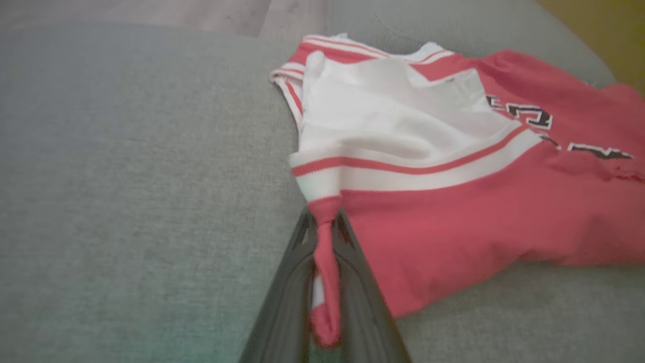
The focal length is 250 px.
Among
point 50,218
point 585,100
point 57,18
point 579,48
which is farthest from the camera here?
point 57,18

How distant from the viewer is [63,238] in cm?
9.4

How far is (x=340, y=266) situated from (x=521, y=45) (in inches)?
21.47

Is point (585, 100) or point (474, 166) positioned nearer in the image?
point (474, 166)

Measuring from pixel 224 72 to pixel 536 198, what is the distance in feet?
0.679

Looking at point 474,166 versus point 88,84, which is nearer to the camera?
point 474,166

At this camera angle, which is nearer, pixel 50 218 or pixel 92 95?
pixel 50 218

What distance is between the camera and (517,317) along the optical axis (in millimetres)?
101

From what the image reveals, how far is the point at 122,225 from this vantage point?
0.100 m

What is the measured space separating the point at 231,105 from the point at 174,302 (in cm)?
11.6

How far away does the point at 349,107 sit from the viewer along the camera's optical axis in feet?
0.455

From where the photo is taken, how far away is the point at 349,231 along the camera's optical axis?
0.278 ft

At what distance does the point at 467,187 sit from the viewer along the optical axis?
11.8cm

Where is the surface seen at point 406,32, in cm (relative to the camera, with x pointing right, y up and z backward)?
(13.4, 25.1, -38.2)

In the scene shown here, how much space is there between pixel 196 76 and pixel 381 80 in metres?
0.127

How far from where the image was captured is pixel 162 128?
0.134 m

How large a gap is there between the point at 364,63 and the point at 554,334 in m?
0.179

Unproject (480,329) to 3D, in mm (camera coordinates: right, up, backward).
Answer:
(64, -55, -96)

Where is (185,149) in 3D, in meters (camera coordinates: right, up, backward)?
(-0.071, 0.022, -0.127)

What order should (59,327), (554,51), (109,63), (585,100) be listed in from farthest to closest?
(554,51)
(585,100)
(109,63)
(59,327)

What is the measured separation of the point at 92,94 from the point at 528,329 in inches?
10.30

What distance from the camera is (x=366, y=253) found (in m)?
0.096

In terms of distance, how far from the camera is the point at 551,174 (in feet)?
0.425
